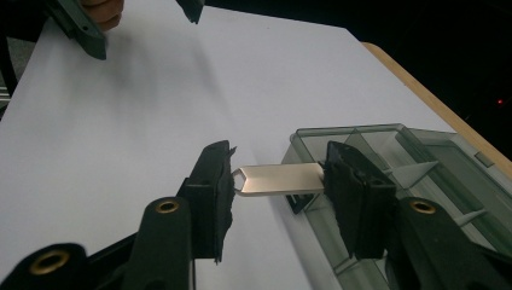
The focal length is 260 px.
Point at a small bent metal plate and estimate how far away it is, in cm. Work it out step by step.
Location: (285, 179)
Edges: (277, 164), (279, 195)
Apparent size = √((279 - 277)² + (195 - 164)²) = 31 px
True size ≈ 1.1 cm
Distance from the camera = focal length · true size / apparent size = 260 · 1.1 / 31 = 9.2 cm
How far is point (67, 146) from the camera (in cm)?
19.1
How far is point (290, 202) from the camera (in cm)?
20.2
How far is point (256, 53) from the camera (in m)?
0.372
